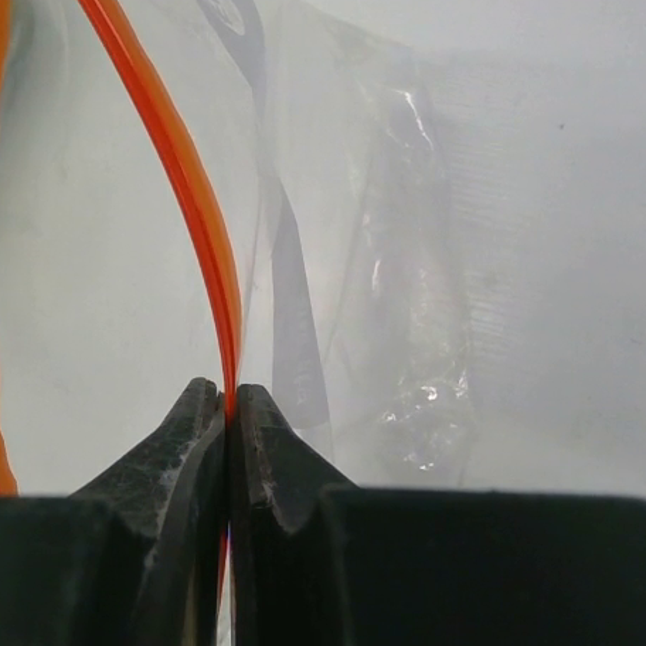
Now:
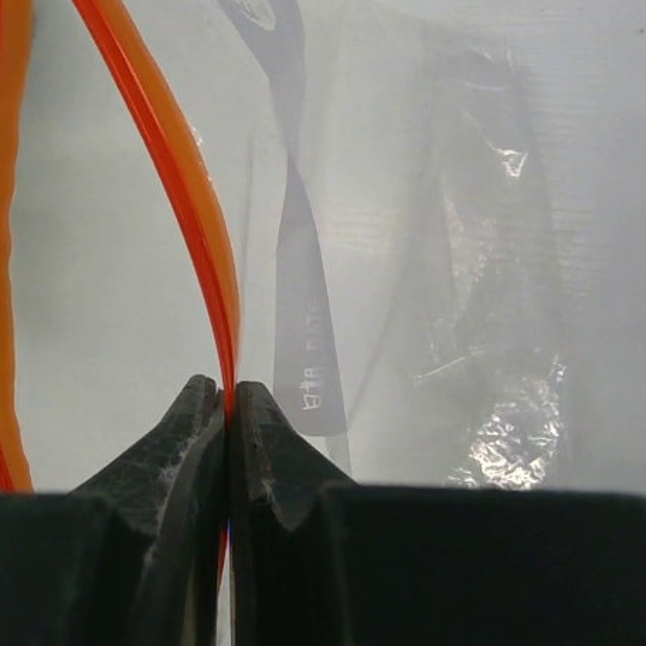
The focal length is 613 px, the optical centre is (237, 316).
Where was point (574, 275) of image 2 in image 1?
[493, 318]
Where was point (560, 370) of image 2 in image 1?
[475, 399]
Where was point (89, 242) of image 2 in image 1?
[65, 246]
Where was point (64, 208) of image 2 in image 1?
[44, 212]
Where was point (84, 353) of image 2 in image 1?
[45, 348]
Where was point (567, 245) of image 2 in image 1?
[489, 293]
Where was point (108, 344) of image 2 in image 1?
[70, 342]
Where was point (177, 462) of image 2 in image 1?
on the gripper
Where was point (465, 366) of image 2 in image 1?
[396, 389]
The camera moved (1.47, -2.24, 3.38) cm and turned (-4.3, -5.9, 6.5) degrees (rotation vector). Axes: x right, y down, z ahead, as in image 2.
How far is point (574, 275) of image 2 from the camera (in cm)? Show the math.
Same point in image 1: (493, 318)
Lens distortion: small
Without the rotation = (493, 318) rotated by (4.3, 5.9, -6.5) degrees = (568, 237)
Disparity in y = 237 − 275 = -38 px
Pixels from centre = 237 − 316 = -79 px
Depth = (focal length × move down − pixels from centre × move ahead) ÷ disparity = (613 × (-2.24) − (-79) × 3.38) ÷ (-38) = (-1373.12 − (-267.02)) ÷ (-38) = -1106.1 ÷ (-38) = 29.1 cm
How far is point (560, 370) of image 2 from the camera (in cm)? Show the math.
Same point in image 1: (475, 399)
Lens distortion: small
Without the rotation = (475, 399) rotated by (4.3, 5.9, -6.5) degrees = (555, 323)
Disparity in y = 323 − 370 = -47 px
Pixels from centre = 323 − 316 = 7 px
Depth = (focal length × move down − pixels from centre × move ahead) ÷ disparity = (613 × (-2.24) − 7 × 3.38) ÷ (-47) = (-1373.12 − 23.66) ÷ (-47) = -1396.78 ÷ (-47) = 29.7 cm
